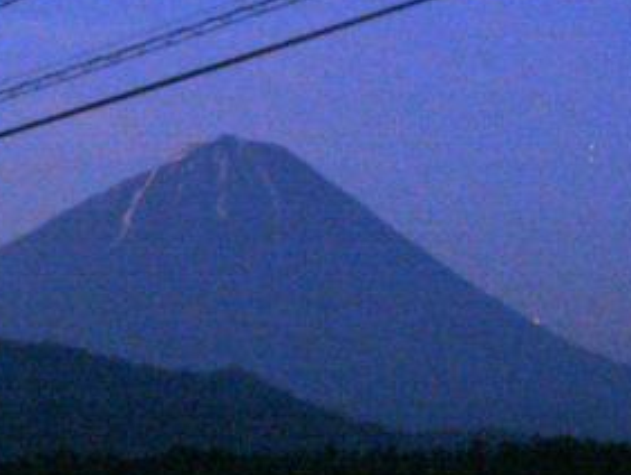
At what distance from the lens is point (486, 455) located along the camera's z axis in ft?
182

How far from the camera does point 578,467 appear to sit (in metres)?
51.6

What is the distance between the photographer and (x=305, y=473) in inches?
2269

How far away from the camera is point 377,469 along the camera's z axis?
5697 centimetres

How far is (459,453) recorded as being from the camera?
57730 mm

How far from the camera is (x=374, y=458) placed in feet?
206

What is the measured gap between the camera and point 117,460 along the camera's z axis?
64.9m

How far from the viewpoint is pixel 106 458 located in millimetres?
65222

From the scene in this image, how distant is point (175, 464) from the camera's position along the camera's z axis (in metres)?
62.3
